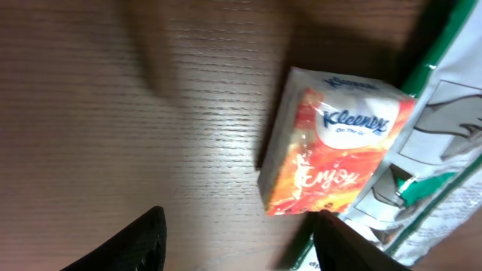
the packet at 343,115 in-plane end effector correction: right: 3.9 cm / up: 3.8 cm
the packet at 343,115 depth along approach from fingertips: 1.6 cm
